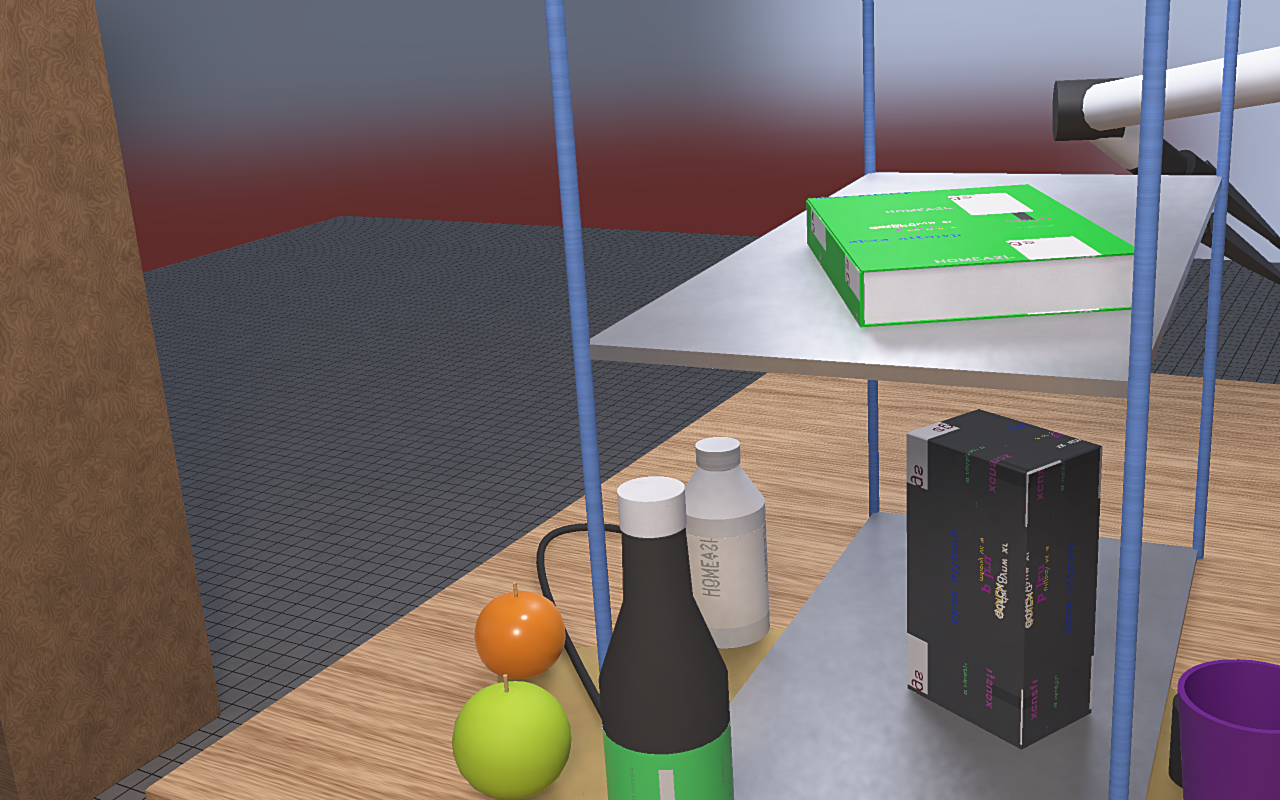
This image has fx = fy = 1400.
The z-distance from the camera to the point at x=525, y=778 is 30 inches.
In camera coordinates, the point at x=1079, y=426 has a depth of 52 inches.
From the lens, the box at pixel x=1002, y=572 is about 31 inches away.
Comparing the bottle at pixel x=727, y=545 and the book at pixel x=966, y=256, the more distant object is the bottle.
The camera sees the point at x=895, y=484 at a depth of 48 inches.
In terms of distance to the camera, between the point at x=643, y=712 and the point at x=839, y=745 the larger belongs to the point at x=839, y=745.
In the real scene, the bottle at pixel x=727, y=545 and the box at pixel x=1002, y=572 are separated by 8 inches, point to point.
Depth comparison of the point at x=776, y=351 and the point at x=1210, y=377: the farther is the point at x=1210, y=377.
